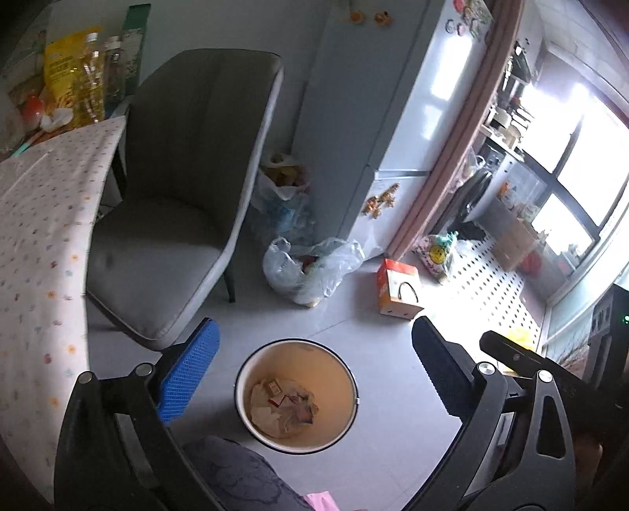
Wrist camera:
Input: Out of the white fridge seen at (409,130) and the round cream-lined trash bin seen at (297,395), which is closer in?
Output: The round cream-lined trash bin.
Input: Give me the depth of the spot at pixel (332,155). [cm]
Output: 93.1 centimetres.
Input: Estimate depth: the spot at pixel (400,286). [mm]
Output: 1097 millimetres.
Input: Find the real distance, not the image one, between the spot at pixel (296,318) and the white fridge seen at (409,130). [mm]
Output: 840 millimetres.
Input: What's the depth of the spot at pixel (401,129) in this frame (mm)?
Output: 685 millimetres.
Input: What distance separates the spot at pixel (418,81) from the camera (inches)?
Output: 21.7 inches.
